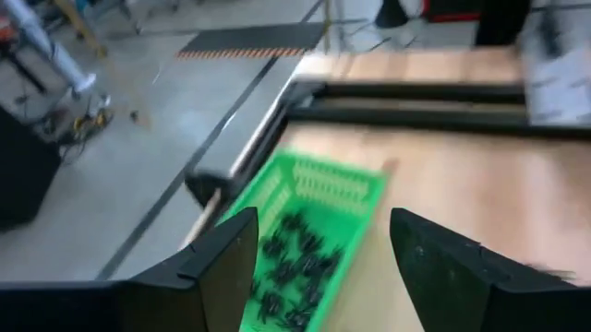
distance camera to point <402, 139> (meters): 0.344
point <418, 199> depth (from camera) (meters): 0.287
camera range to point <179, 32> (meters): 3.295
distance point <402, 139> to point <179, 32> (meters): 3.598
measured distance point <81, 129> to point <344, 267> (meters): 2.734
